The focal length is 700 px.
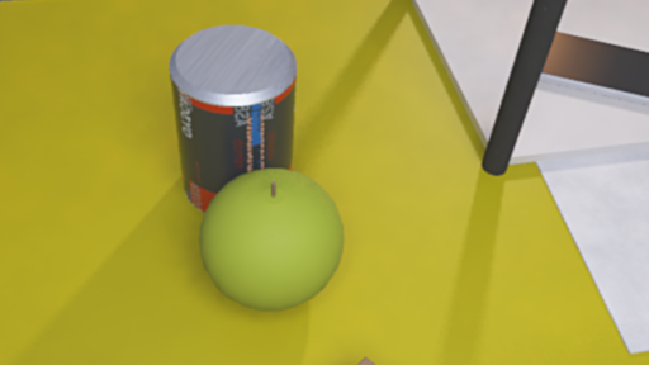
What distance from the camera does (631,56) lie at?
0.603 meters

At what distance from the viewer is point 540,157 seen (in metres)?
0.528

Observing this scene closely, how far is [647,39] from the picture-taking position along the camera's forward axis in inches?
25.05

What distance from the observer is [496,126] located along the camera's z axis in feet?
1.602

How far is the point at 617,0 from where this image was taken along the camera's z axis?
2.228 feet

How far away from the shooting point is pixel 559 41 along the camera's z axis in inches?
24.03

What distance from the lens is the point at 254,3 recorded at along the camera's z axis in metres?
0.647

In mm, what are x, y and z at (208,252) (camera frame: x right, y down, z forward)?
(-63, 38, 397)

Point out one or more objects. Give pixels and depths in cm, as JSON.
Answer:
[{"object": "phone", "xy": [621, 72], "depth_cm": 58.6}]

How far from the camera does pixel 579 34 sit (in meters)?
0.634

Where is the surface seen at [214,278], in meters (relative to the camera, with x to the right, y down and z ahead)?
(-0.060, 0.053, 0.401)
